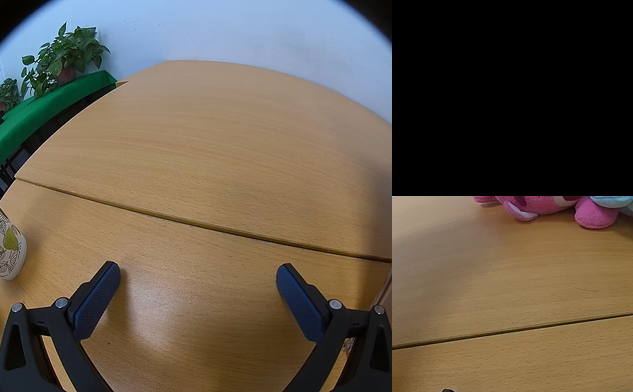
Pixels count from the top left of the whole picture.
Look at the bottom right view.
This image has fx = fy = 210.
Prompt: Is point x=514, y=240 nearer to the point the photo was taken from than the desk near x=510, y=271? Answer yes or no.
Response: No.

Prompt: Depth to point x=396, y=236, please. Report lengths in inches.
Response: 12.3 inches.

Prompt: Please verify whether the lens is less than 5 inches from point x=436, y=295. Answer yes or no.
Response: No.

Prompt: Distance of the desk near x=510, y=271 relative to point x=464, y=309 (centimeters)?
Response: 5.3 centimeters.

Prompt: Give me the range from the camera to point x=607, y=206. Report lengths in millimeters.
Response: 200 millimeters.

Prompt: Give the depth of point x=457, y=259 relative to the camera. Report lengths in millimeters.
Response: 212 millimeters.

